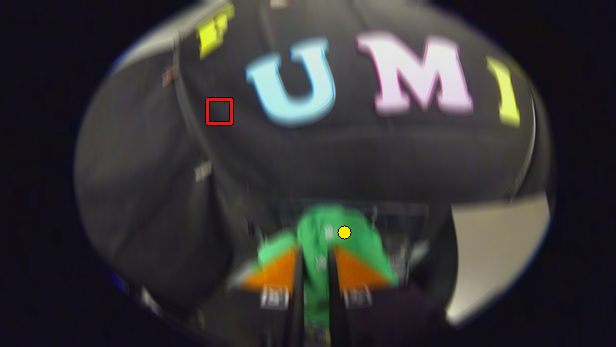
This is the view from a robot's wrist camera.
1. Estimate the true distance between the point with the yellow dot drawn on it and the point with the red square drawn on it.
Looks like 81.5 cm.
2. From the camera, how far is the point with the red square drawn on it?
Close to 67.3 cm.
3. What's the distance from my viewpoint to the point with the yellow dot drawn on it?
Close to 14.2 cm.
